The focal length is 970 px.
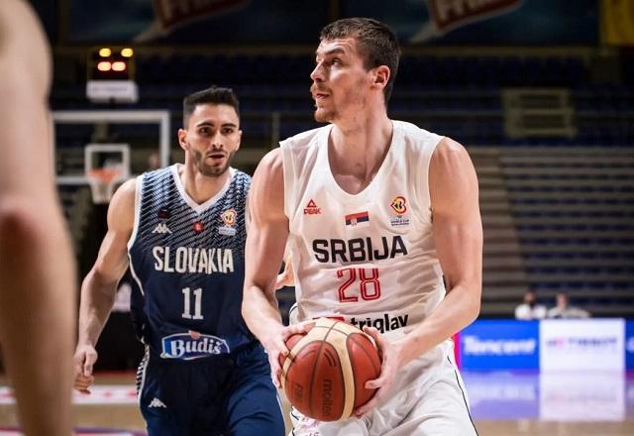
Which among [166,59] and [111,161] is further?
[166,59]

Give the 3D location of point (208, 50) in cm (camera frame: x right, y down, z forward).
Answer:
(-207, -320, 1844)

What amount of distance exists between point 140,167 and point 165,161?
3198 mm

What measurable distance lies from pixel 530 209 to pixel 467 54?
3.86 m

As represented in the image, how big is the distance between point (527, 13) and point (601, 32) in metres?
1.39

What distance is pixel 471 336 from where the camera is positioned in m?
12.7

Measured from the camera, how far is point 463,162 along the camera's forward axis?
3178 millimetres

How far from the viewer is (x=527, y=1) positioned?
58.8 ft

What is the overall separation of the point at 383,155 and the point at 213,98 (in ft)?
4.35

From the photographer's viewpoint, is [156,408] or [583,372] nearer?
[156,408]

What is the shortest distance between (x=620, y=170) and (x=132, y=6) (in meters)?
9.16

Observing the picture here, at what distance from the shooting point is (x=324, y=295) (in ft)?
10.5

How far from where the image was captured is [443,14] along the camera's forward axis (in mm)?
17719

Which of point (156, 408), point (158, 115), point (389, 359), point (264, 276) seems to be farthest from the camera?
point (158, 115)

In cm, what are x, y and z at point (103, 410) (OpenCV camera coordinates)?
(-191, 172, 866)

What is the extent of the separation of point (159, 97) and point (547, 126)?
23.4 ft

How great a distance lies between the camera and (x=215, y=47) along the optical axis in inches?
715

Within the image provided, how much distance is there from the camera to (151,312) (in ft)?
13.5

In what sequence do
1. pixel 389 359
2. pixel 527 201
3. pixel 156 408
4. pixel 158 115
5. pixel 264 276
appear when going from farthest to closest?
pixel 527 201 > pixel 158 115 > pixel 156 408 > pixel 264 276 > pixel 389 359

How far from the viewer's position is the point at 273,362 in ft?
9.29

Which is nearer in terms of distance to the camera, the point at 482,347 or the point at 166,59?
the point at 482,347

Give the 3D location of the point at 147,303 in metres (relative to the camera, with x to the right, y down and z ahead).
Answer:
(-0.73, 0.37, 4.14)

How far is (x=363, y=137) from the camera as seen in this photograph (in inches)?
130
